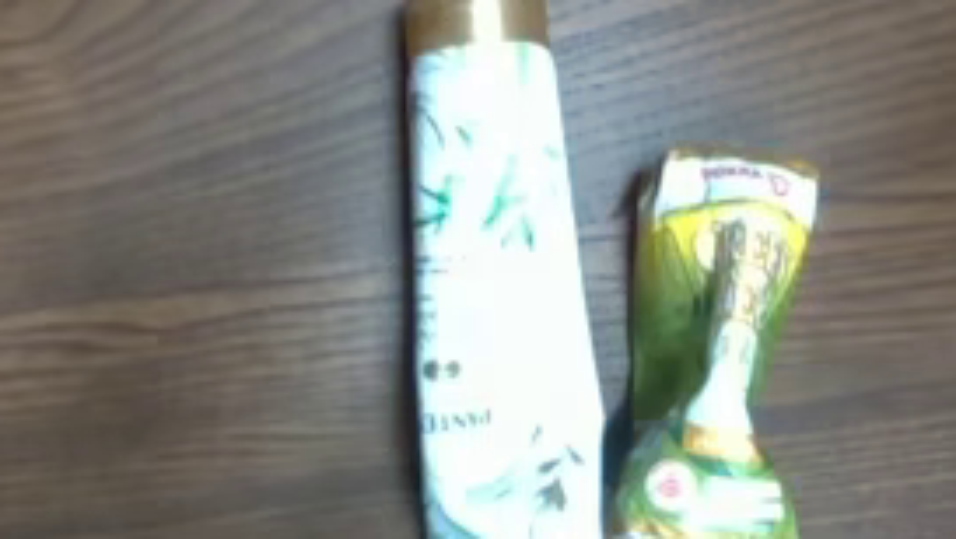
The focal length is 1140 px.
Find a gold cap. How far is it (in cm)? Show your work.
Position in the image: (470, 8)
Edge pixels: (408, 15), (544, 3)
Span in pixels = √((544 − 408)² + (15 − 3)²) = 137 px
True span ≈ 4.6 cm
Distance = focal length × true span / span in pixels = 1140 × 4.6 / 137 = 38.3 cm
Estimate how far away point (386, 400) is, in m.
0.402
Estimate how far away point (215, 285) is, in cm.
40.6
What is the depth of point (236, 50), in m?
0.416
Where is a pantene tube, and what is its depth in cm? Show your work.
Position in the image: (502, 334)
Edge pixels: (417, 303), (578, 293)
Span in pixels = √((578 − 417)² + (303 − 293)²) = 161 px
True span ≈ 5.2 cm
Distance = focal length × true span / span in pixels = 1140 × 5.2 / 161 = 36.8 cm
